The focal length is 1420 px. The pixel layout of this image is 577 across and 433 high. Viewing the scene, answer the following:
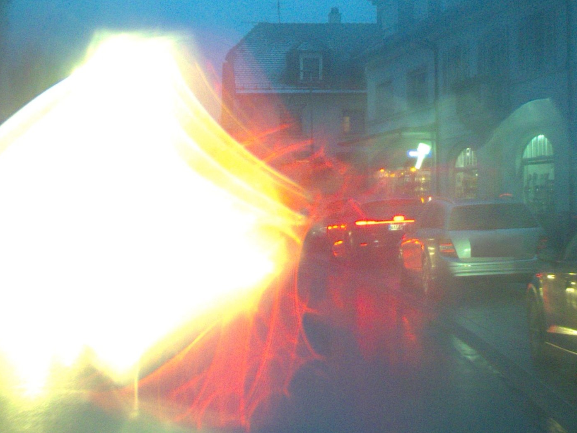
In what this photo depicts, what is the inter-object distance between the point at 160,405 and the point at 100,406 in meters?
0.45

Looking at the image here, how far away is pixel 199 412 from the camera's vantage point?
986cm

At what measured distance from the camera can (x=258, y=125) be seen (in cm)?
6968

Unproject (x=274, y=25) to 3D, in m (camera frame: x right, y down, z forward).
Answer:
(-0.74, -9.76, 73.06)

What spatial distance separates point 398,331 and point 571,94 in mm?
12185

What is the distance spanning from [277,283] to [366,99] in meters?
31.5

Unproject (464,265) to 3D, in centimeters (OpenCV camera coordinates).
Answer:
(246, 68, 1980)

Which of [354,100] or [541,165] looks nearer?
[541,165]

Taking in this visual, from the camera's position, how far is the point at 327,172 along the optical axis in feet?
222

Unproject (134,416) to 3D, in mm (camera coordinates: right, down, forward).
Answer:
(-1049, 1353, 9662)

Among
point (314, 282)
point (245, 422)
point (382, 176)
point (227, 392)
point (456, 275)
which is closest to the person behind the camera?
point (245, 422)

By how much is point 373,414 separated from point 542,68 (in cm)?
3159

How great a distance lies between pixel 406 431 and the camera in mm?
9102

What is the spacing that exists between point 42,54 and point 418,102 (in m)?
19.6

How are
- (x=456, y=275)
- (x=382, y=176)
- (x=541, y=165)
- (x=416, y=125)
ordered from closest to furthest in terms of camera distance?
(x=456, y=275) → (x=541, y=165) → (x=416, y=125) → (x=382, y=176)

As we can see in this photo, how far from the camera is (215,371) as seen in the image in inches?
485

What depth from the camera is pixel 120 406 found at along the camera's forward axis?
10010 millimetres

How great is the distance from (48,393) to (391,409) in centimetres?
5528

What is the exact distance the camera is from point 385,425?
9191 mm

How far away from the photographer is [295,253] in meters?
39.8

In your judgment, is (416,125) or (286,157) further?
(286,157)

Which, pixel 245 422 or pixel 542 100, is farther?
pixel 542 100

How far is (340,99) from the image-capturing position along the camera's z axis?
69906mm
